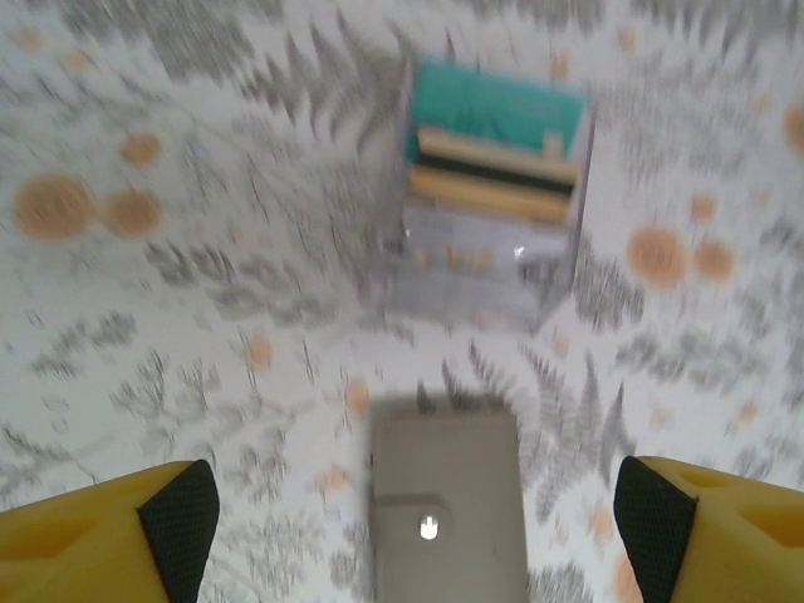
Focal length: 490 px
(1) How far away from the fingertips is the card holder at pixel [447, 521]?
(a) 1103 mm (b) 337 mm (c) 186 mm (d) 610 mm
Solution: c
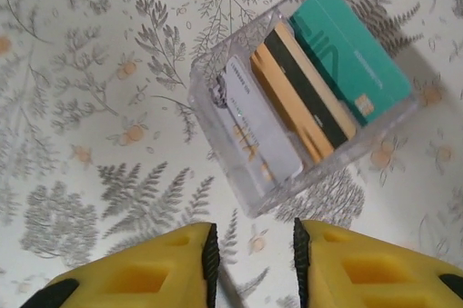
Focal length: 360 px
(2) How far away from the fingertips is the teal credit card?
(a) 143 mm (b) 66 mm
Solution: a
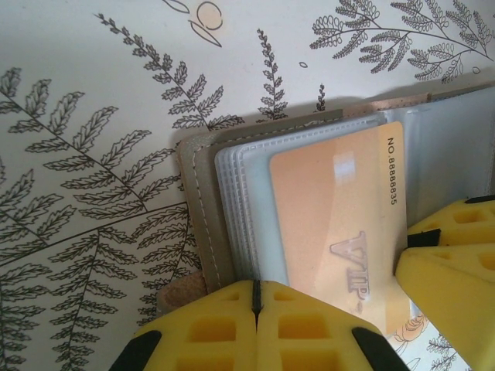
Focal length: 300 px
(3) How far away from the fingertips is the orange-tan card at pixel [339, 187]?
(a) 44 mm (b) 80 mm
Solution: a
